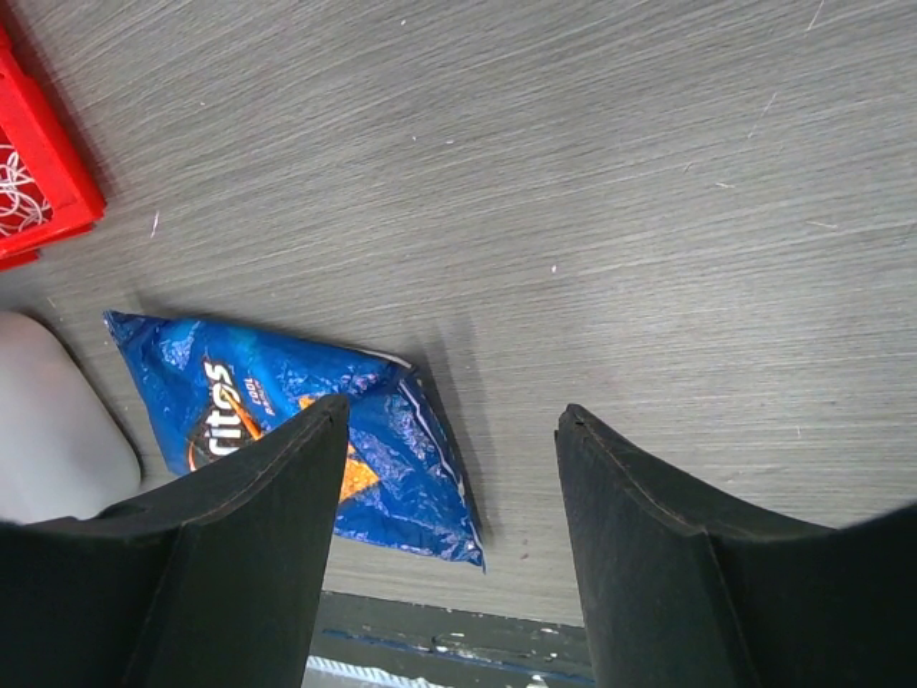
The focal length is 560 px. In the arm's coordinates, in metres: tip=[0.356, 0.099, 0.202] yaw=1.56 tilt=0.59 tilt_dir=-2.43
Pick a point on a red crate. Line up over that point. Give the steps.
Red crate: at (52, 201)
Spot straight below the gripper: (593, 243)
Error right in the picture ≈ -0.370 m
Error up in the picture ≈ 0.002 m
Picture right, in the arm's axes = (cos(yaw), sin(yaw)) = (cos(1.56), sin(1.56)) = (0.011, 1.000)
Picture up, in the arm's axes = (-sin(yaw), cos(yaw)) = (-1.000, 0.011)
Move = error right × picture right + error up × picture up = -0.370 × (0.011, 1.000) + 0.002 × (-1.000, 0.011) = (-0.006, -0.370) m
Target = tip + move = (0.356, 0.099) + (-0.006, -0.370) = (0.350, -0.271) m
Length of the move = √((-0.006)² + (-0.370)²) = 0.370 m
Already lined up (within 0.02 m)? 0.370 ≥ 0.02, so no
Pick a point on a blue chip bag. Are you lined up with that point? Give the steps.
Blue chip bag: at (218, 383)
Spot straight below the gripper: (593, 243)
Error right in the picture ≈ -0.275 m
Error up in the picture ≈ -0.137 m
Picture right, in the arm's axes = (cos(yaw), sin(yaw)) = (cos(1.56), sin(1.56)) = (0.011, 1.000)
Picture up, in the arm's axes = (-sin(yaw), cos(yaw)) = (-1.000, 0.011)
Move = error right × picture right + error up × picture up = -0.275 × (0.011, 1.000) + (-0.137) × (-1.000, 0.011) = (0.134, -0.277) m
Target = tip + move = (0.356, 0.099) + (0.134, -0.277) = (0.490, -0.178) m
Length of the move = √(0.134² + (-0.277)²) = 0.308 m
Lined up (within 0.02 m)? 0.308 ≥ 0.02, so no
